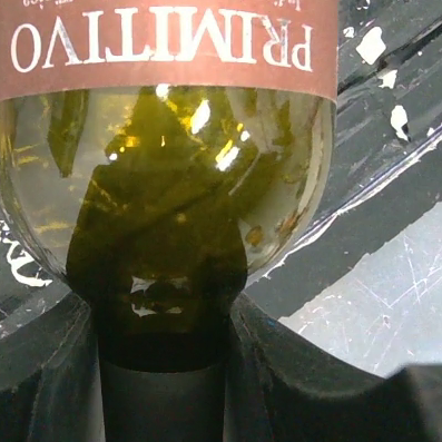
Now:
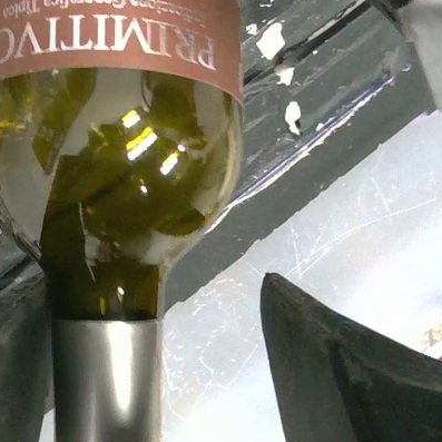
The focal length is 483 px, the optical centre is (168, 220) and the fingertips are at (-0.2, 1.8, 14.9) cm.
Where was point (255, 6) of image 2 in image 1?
[352, 9]
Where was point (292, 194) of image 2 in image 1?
[403, 204]
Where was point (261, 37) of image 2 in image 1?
[360, 42]
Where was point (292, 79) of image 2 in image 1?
[396, 82]
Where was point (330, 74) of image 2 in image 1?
[439, 75]
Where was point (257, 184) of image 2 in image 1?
[363, 192]
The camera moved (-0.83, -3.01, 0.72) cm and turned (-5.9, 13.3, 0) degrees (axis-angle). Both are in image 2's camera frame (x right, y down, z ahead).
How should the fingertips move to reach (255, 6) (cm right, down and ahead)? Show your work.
Match in image 1: (352, 9)
Lens distortion: small
With the camera's turn undone = (352, 9) rotated by (5.9, -13.3, 0) degrees = (238, -38)
Parallax in y = -38 - 6 = -44 px
Pixels from centre = -38 - 220 = -258 px
Depth = (focal length * move down - pixels from centre * move ahead) / parallax = (483 * (-3.01) - (-258) * 0.72) / (-44) = (-1453.83 - (-185.76)) / (-44) = -1268.07 / (-44) = 28.8 cm
Right of the camera = (x - centre x) * depth / focal length = (255 - 168) * 28.8 / 483 = 5.2 cm
Down from the camera = (y - centre y) * depth / focal length = (6 - 220) * 28.8 / 483 = -12.8 cm
From the fingertips = (right, down, depth) - fingertips = (5.2, -12.8, 28.8) - (-0.2, 1.8, 14.9) = (5.4, -14.6, 13.9) cm
Between the fingers? no
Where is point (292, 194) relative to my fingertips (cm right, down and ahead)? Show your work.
Match in image 1: (403, 204)
Lens distortion: small
With the camera's turn undone = (403, 204) rotated by (5.9, -13.3, 0) degrees = (278, 157)
Parallax in y = 157 - 194 = -37 px
Pixels from centre = 157 - 220 = -63 px
Depth = (focal length * move down - pixels from centre * move ahead) / parallax = (483 * (-3.01) - (-63) * 0.72) / (-37) = (-1453.83 - (-45.36)) / (-37) = -1408.47 / (-37) = 38.1 cm
Right of the camera = (x - centre x) * depth / focal length = (292 - 168) * 38.1 / 483 = 9.8 cm
Down from the camera = (y - centre y) * depth / focal length = (194 - 220) * 38.1 / 483 = -2.1 cm
From the fingertips = (right, down, depth) - fingertips = (9.8, -2.1, 38.1) - (-0.2, 1.8, 14.9) = (10.0, -3.9, 23.2) cm
Between the fingers? no
